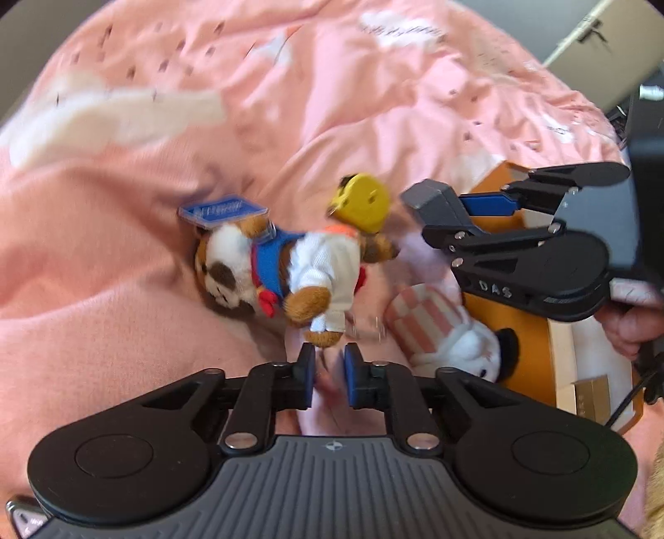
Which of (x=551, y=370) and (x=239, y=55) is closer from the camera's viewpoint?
(x=551, y=370)

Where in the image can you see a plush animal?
[282,270]

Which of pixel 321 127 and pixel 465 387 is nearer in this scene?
pixel 465 387

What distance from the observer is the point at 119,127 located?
0.503ft

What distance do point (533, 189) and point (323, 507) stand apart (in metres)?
0.211

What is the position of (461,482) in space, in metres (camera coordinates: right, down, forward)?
(0.025, 0.039, 0.048)

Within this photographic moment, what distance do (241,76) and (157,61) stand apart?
10.1 cm

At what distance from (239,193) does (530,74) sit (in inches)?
36.76

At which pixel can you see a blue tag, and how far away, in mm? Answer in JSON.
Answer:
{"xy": [222, 210], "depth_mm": 186}

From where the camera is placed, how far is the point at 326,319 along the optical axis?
0.460 ft

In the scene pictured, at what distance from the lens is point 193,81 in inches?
9.90

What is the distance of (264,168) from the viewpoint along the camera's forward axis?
0.254 meters

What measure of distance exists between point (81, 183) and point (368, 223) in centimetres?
22.2

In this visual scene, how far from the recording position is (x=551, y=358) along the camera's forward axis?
18.6cm

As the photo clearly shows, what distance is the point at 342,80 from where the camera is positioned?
29.8 centimetres

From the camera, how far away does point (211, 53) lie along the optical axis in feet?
0.911

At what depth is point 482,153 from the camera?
33.9cm

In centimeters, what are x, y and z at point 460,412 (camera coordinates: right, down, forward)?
(3.4, 3.5, 7.4)

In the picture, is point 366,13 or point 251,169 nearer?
point 251,169

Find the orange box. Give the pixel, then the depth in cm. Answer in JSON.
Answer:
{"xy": [515, 328], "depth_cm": 22.5}
